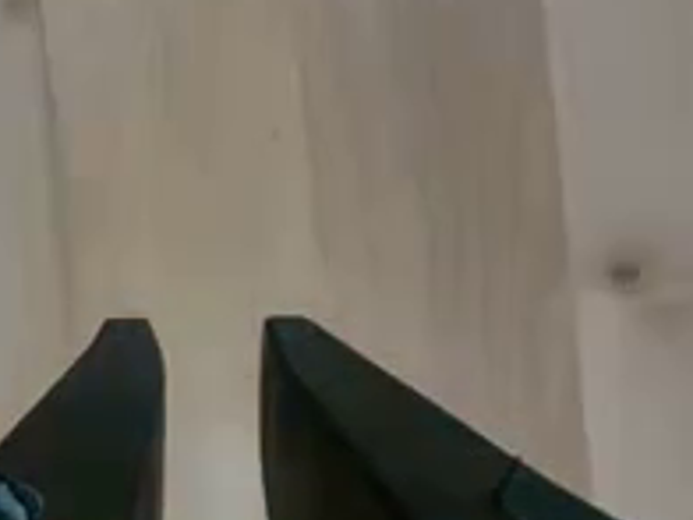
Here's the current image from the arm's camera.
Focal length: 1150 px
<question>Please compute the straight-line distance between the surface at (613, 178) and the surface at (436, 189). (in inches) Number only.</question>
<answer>1.2</answer>
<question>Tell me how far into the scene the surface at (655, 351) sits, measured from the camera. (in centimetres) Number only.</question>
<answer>22.3</answer>
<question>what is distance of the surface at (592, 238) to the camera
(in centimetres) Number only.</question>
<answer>21.8</answer>
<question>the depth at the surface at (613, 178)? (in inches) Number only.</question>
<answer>8.5</answer>
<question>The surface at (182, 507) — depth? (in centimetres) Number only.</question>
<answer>22.4</answer>
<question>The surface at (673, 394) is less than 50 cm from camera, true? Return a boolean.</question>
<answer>true</answer>
